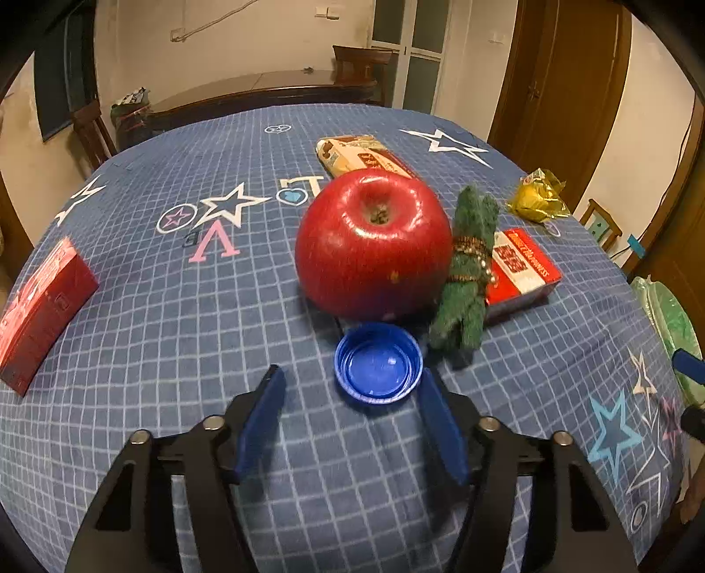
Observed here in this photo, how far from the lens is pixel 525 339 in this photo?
148mm

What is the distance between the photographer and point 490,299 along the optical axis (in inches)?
5.45

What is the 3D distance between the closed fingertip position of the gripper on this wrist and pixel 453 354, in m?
0.056

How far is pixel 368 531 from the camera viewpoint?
0.271ft

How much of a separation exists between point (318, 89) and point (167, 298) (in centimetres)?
88.3

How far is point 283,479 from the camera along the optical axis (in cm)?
9.5

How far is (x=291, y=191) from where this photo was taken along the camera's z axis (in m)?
0.222

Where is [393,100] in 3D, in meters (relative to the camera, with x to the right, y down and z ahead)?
(0.337, -1.637, 1.771)

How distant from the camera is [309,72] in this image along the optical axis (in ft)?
3.683

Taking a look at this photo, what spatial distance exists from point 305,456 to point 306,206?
0.180 metres

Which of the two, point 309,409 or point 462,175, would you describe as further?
point 462,175

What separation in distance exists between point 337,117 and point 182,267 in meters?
0.380

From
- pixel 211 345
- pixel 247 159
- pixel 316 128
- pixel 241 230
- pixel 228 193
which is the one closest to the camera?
pixel 211 345

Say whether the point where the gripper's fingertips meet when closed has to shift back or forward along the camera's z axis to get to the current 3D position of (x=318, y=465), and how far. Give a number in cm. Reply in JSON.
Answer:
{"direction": "back", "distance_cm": 3.0}

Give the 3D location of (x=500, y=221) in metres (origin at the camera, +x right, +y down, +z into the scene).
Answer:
(0.144, -0.076, 0.227)

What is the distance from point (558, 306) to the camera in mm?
167

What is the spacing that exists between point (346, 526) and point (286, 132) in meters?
0.426

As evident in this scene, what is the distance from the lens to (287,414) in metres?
0.113

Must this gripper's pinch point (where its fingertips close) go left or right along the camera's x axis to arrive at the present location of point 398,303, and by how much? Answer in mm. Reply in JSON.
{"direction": "right", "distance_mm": 21}

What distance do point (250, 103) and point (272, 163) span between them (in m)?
0.684

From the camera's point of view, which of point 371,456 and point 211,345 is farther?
point 211,345

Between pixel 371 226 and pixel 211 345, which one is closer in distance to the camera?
pixel 371 226

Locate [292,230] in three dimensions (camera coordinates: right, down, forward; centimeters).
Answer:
(-4.3, -5.1, 18.9)

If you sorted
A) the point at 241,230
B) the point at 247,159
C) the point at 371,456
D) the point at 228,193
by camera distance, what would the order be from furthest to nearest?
the point at 247,159
the point at 228,193
the point at 241,230
the point at 371,456

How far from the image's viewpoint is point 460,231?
0.450ft

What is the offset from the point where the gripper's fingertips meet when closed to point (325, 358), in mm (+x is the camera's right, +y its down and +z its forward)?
(-13, -6, 2)
